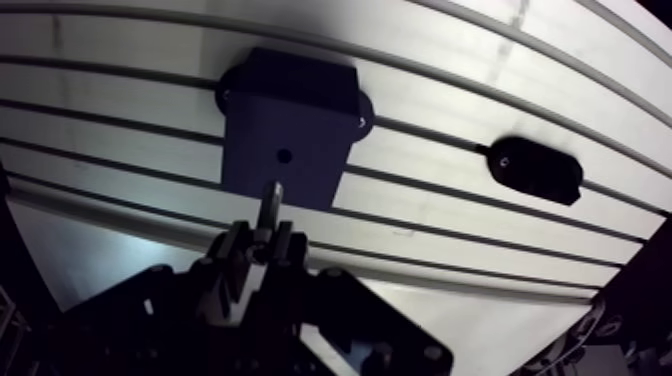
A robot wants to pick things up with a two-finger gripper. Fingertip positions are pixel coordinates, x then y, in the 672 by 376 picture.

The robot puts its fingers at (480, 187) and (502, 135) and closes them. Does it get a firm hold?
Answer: No

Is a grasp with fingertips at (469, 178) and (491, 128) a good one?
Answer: No

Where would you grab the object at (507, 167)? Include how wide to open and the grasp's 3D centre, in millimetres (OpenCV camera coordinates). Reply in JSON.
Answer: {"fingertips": [[521, 197], [557, 133]], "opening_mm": 72, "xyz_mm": [179, -27, 296]}

